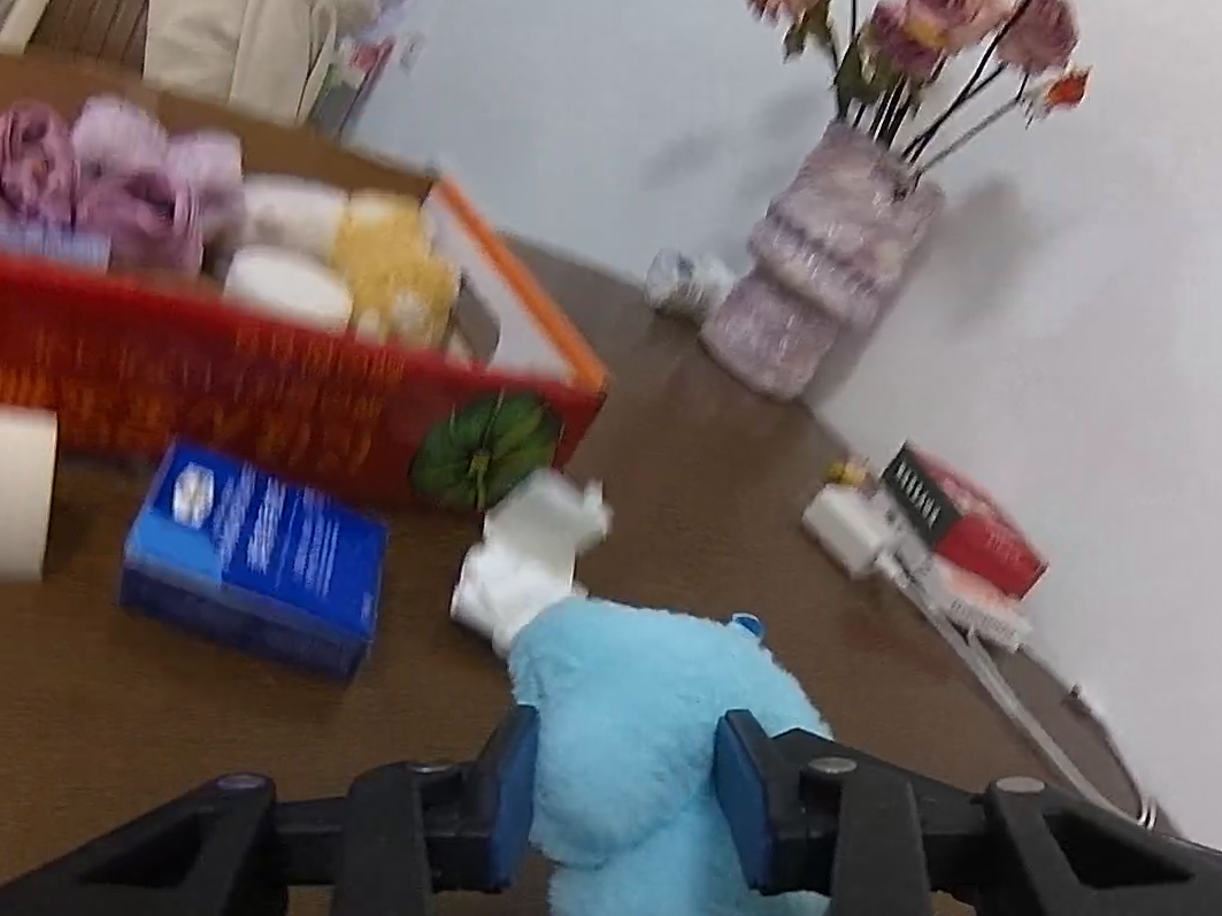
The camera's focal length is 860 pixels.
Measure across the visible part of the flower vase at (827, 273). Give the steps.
Actual span ≈ 13.2 cm
Opposite edges: (757, 223), (880, 312)
Span in pixels = √((880 − 757)² + (312 − 223)²) = 152 px
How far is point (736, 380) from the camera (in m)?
0.735
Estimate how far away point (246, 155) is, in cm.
38.7
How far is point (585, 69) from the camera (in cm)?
116.3
